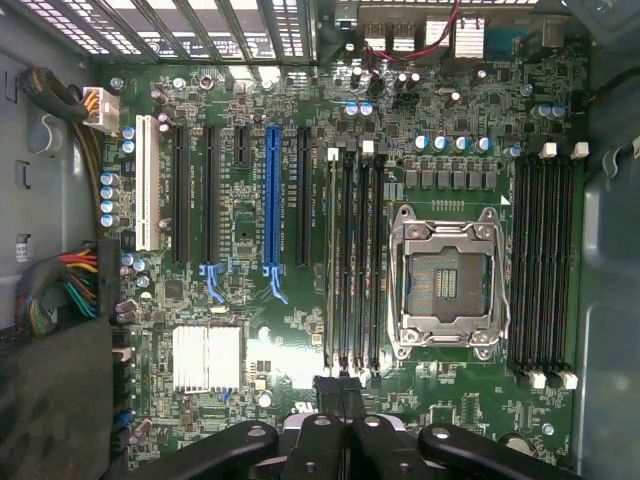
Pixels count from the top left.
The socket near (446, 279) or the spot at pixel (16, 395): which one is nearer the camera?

The spot at pixel (16, 395)

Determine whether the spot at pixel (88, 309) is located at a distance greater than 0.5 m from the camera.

No

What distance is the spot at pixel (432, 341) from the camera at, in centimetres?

26.2 cm

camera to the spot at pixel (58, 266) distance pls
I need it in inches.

8.4 in

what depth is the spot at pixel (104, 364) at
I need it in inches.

9.3 in

